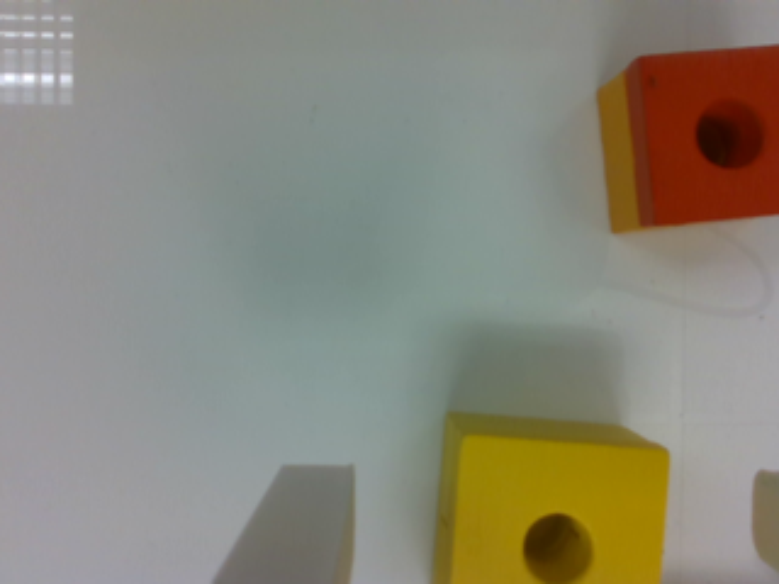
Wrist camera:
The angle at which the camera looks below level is 88 deg.
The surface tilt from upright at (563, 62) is 90 deg.
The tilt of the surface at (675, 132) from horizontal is 2 deg.
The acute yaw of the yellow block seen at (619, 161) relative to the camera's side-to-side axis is 83 deg.
